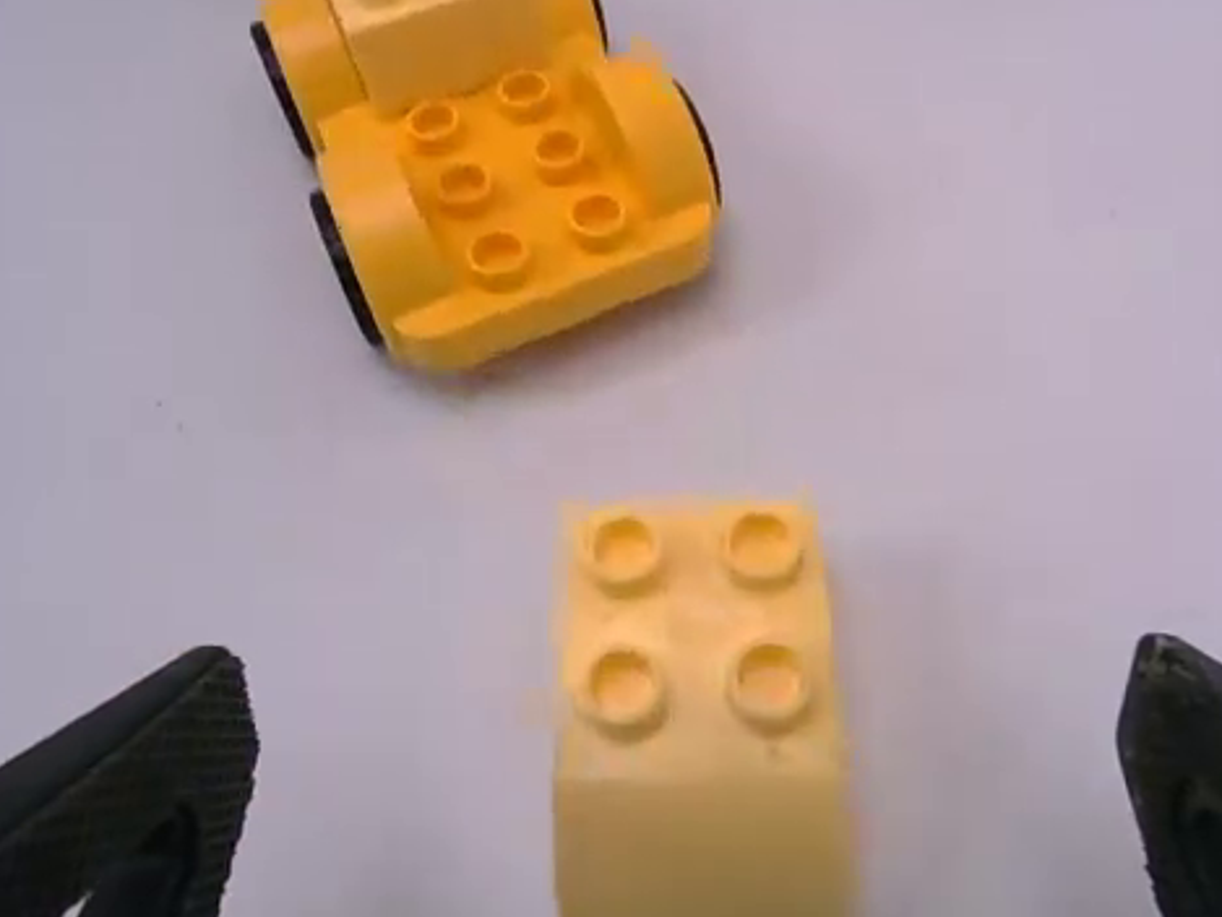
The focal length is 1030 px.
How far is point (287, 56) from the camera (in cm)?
16.9
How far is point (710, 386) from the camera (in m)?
0.166
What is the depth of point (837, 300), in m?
0.175
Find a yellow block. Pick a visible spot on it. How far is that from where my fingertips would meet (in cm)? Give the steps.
Where the fingertips would meet: pixel (682, 699), depth ≈ 9.5 cm
Yellow block: pixel (525, 207), depth ≈ 16.0 cm
Forward = object depth − fingertip depth = 16.0 − 9.5 = 6.5 cm
Right of the fingertips ≈ -2.4 cm
Down from the fingertips ≈ -5.3 cm
Distance = √(forward² + right² + down²) = √(6.5² + (-2.4)² + (-5.3)²) = 8.7 cm
